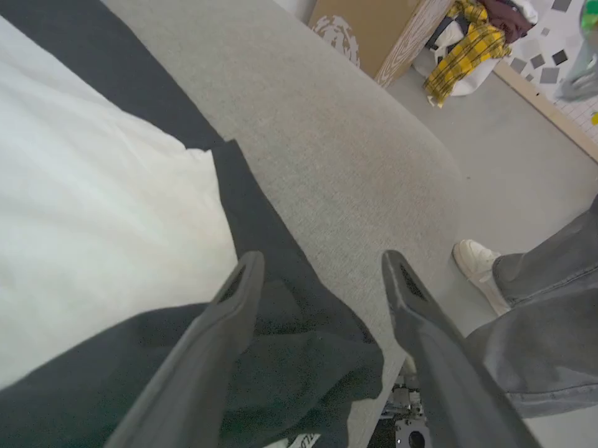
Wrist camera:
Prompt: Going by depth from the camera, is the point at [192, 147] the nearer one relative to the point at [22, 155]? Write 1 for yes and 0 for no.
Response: 0

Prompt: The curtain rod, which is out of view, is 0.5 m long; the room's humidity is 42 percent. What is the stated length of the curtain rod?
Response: 0.5 m

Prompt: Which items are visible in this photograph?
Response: Dark and white fabric, gripper fingers, a cardboard box, a pile of clothes, and a person's legs and shoe.

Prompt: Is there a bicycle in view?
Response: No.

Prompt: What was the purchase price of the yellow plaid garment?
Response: The price of the garment cannot be determined from the photograph.

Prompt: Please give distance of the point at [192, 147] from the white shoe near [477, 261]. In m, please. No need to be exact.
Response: 0.89 meters

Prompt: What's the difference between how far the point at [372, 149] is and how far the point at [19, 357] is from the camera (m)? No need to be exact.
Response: 0.15 meters

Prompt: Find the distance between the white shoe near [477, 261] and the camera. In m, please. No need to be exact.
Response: 0.85 meters

